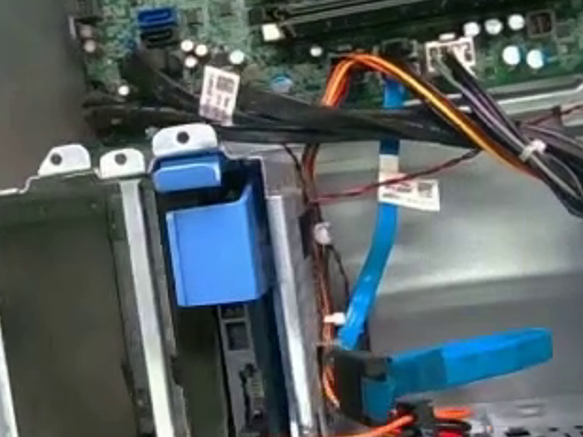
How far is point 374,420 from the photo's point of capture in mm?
153

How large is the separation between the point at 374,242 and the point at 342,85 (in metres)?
0.063

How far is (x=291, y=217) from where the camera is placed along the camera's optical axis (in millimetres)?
229

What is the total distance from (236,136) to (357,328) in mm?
85

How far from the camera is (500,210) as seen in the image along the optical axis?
1.139ft

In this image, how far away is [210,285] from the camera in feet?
0.656

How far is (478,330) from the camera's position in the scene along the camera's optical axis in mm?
352

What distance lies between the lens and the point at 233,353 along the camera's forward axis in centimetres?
20.6

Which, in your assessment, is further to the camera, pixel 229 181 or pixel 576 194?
pixel 576 194

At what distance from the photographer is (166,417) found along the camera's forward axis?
20.7cm

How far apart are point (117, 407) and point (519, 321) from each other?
18.7 centimetres

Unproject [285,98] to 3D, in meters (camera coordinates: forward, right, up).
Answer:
(0.267, -0.002, 0.042)

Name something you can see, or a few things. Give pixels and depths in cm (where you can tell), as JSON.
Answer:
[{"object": "disk", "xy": [223, 385], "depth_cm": 20.7}, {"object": "blue data cable", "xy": [440, 366]}, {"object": "cage", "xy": [140, 326]}]

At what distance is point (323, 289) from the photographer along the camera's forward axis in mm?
281

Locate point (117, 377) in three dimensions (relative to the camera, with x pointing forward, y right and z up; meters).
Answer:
(0.340, -0.080, -0.073)

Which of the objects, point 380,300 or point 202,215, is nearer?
point 202,215

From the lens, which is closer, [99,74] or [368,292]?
[368,292]

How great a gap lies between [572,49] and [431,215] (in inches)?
3.66
